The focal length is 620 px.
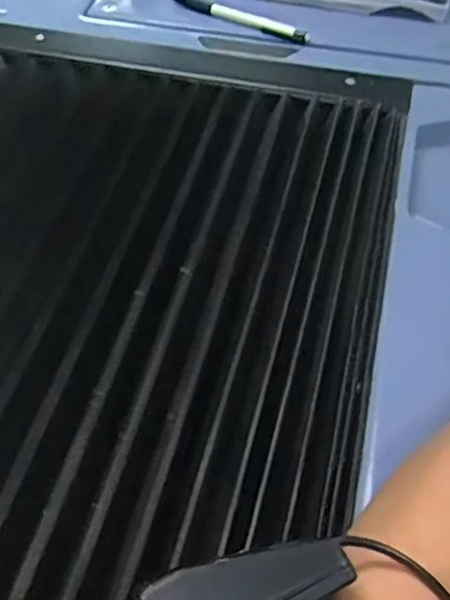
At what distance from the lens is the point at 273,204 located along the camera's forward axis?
425 millimetres

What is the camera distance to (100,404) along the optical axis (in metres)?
0.339

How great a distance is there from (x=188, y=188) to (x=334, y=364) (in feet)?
0.537

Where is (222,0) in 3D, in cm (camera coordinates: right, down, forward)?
(-0.3, -28.2, 57.7)

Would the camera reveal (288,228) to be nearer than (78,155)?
Yes

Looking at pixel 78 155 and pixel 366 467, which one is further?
pixel 78 155

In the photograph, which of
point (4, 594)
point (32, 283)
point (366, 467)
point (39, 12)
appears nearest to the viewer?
point (4, 594)

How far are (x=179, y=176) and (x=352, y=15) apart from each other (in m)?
0.258

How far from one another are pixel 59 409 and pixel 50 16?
1.333 feet

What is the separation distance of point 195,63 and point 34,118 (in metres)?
0.147

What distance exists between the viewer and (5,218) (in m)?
0.423

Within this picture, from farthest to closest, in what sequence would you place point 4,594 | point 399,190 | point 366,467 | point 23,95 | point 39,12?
point 39,12 → point 23,95 → point 399,190 → point 366,467 → point 4,594

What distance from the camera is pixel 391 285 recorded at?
0.429 meters

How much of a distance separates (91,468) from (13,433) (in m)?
0.047

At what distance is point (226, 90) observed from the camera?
0.486m

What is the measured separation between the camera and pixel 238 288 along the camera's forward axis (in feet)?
1.260

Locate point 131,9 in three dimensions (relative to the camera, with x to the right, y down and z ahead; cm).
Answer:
(-8.9, -27.5, 57.5)

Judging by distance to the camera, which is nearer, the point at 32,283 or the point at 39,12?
the point at 32,283

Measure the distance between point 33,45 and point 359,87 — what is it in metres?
0.287

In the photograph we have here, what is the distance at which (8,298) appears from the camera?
0.381 metres

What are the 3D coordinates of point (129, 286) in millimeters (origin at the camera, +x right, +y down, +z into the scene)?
(-60, -8, 384)

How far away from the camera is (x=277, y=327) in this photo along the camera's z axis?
37.2 centimetres

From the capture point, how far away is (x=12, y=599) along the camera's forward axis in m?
0.281
